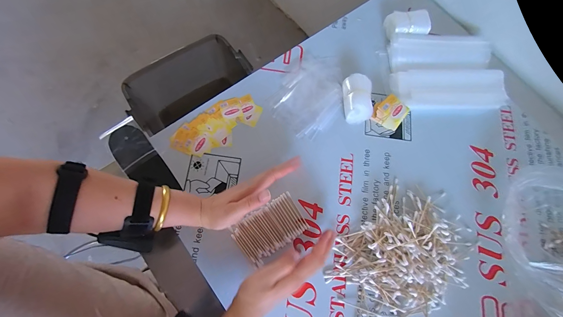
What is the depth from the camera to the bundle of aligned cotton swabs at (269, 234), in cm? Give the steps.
Edges: (241, 250), (296, 207)
Actual span across the view ≈ 11.9 cm
Span in pixels = √((296 - 241)² + (250 - 207)²) = 70 px
Focal length ≈ 260 px
Depth = focal length × actual span / span in pixels = 260 × 11.9 / 70 = 44.2 cm
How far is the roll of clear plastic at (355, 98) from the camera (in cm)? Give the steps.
Edges: (356, 73), (359, 123)
Actual span across the view ≈ 9.5 cm
Span in pixels = √((359 - 356)² + (123 - 73)²) = 50 px
Depth = focal length × actual span / span in pixels = 260 × 9.5 / 50 = 49.4 cm
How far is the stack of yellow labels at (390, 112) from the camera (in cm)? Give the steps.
Edges: (396, 97), (376, 123)
Actual span across the view ≈ 6.2 cm
Span in pixels = √((396 - 376)² + (123 - 97)²) = 33 px
Depth = focal length × actual span / span in pixels = 260 × 6.2 / 33 = 48.8 cm
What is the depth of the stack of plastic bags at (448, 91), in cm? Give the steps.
Edges: (390, 88), (505, 88)
Actual span across the view ≈ 22.6 cm
Span in pixels = 505 - 390 = 115 px
Depth = focal length × actual span / span in pixels = 260 × 22.6 / 115 = 51.1 cm
